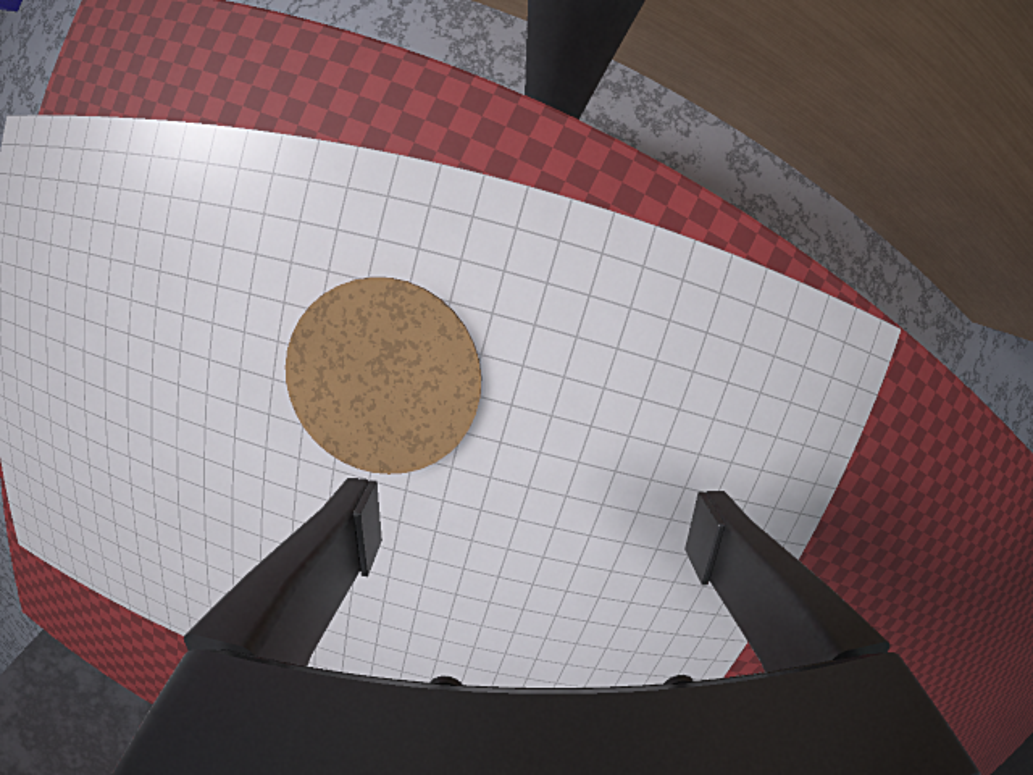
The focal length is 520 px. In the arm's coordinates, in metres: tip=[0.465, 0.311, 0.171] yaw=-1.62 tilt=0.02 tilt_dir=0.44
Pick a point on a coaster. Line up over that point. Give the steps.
Coaster: pixel (383, 375)
Spot straight below the gripper: (530, 387)
Offset right in the image ≈ -0.074 m
Offset up in the image ≈ 0.003 m
Image right, in the arm's axes = (cos(yaw), sin(yaw)) = (cos(-1.62), sin(-1.62)) = (-0.049, -0.999)
Image up, in the arm's axes = (-sin(yaw), cos(yaw)) = (0.999, -0.049)
Move = offset right * image right + offset up * image up = -0.074 * (-0.049, -0.999) + 0.003 * (0.999, -0.049) = (0.007, 0.074) m
New position = tip + move = (0.465, 0.311) + (0.007, 0.074) = (0.472, 0.385) m
Length of the move = sqrt(0.007^2 + 0.074^2) = 0.074 m
Lined up already (within 0.02 m)? 0.074 >= 0.02, so no
